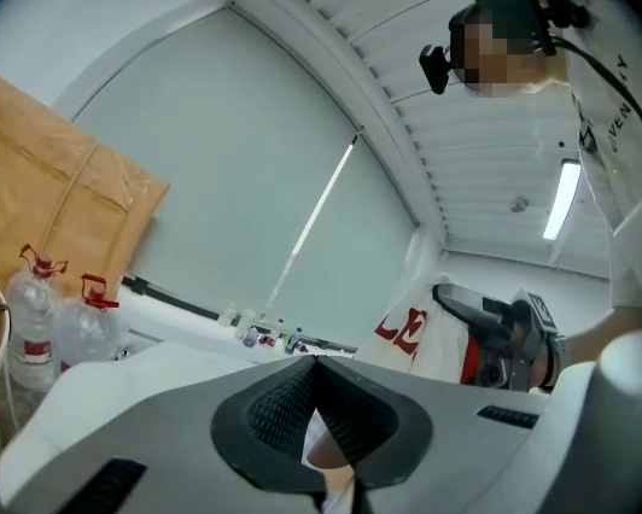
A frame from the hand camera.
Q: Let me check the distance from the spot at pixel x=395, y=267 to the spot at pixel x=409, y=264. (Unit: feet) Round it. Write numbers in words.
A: One foot
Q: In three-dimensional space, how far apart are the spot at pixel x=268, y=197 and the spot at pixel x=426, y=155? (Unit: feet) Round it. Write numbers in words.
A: Seven feet
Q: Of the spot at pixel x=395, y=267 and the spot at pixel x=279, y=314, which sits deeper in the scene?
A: The spot at pixel x=395, y=267
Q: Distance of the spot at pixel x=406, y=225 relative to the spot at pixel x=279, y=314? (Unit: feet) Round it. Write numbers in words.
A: Eight feet
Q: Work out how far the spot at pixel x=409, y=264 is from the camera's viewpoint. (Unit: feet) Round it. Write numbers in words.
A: Nine feet
